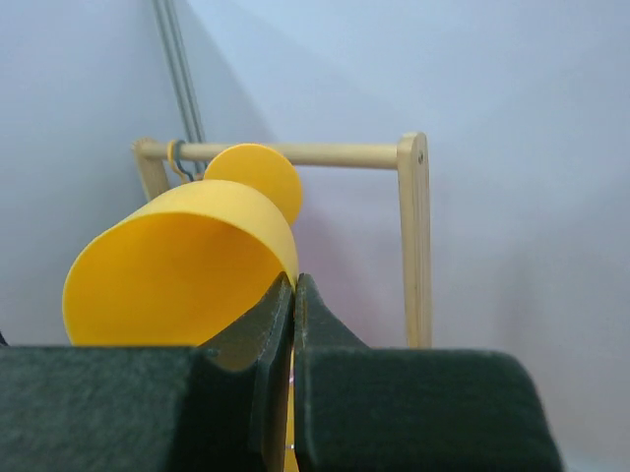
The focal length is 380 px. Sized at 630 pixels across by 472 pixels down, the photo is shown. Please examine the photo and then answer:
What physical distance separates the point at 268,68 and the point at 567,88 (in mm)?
483

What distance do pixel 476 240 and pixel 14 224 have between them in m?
0.759

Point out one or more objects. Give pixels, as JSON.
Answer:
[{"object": "glass", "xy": [172, 280]}]

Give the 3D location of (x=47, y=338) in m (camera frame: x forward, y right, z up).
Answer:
(0.704, -0.491, -0.196)

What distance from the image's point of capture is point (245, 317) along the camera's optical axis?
9.9cm

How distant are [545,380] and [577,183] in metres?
0.331

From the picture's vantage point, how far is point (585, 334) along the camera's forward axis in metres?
0.546

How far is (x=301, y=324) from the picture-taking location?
9.4cm

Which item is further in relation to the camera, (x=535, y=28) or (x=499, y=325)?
(x=499, y=325)

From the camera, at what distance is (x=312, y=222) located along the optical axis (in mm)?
795

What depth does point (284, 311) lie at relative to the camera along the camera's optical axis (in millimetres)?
104

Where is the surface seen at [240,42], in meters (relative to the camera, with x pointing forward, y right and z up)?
(0.724, -0.136, 0.363)

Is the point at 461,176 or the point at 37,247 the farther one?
the point at 37,247

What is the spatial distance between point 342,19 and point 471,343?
581 mm

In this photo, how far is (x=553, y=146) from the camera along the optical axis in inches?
18.82

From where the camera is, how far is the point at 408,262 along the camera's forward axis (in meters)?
0.442

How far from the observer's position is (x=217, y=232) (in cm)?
18.6

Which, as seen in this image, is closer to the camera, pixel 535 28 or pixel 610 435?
pixel 535 28
